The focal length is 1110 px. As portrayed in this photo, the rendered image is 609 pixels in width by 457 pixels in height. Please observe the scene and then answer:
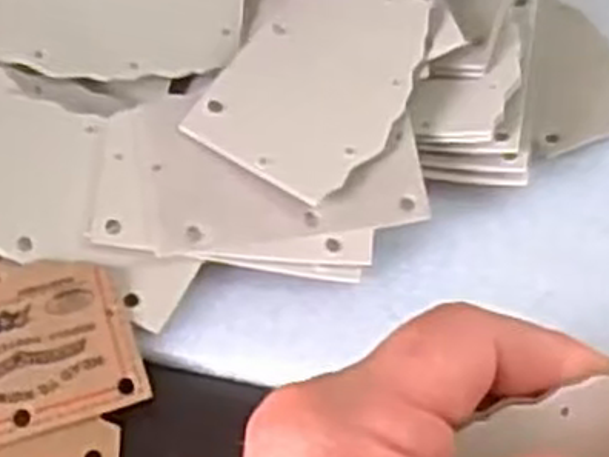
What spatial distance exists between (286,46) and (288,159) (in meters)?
0.041

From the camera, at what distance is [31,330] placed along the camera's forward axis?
0.326m

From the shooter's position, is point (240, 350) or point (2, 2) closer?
point (240, 350)

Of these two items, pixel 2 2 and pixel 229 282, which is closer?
pixel 229 282

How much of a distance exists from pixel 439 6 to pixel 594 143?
7.1cm

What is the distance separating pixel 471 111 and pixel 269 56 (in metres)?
0.068

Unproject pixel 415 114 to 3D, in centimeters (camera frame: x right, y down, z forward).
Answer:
(3.6, -3.7, 36.3)

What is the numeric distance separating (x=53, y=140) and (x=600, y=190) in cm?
17.8

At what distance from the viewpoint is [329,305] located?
336 millimetres

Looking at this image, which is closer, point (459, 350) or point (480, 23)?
point (459, 350)

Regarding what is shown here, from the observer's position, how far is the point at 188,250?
0.336 m

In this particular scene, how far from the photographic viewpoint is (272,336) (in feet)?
1.084

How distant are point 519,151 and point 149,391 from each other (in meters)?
0.141

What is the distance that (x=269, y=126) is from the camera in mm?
351

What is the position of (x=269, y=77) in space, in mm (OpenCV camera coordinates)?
(-11, -48, 359)

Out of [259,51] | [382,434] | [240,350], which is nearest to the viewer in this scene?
[382,434]

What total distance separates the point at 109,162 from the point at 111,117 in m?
0.015

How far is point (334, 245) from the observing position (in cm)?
34.0

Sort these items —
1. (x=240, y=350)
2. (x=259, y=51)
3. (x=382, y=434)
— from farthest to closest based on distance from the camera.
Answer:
(x=259, y=51)
(x=240, y=350)
(x=382, y=434)

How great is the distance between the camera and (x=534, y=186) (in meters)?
0.371

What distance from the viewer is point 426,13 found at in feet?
1.221

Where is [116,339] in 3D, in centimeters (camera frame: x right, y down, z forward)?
(-5.5, 3.2, 32.6)

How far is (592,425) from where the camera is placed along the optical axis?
256mm
